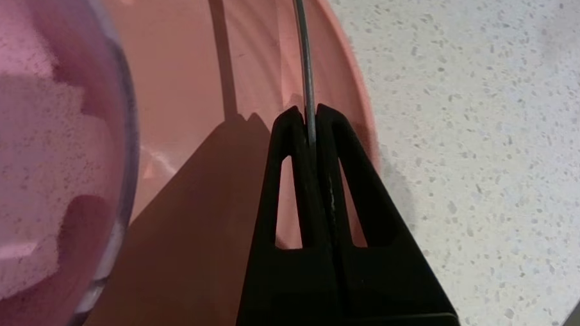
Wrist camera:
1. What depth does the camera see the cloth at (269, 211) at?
No cloth visible
2. For this image, determine the depth of the flat pink plate at (228, 47).
Approx. 153 millimetres
3. What is the depth value of pixel (269, 4)?
Approx. 155 millimetres
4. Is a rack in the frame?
No
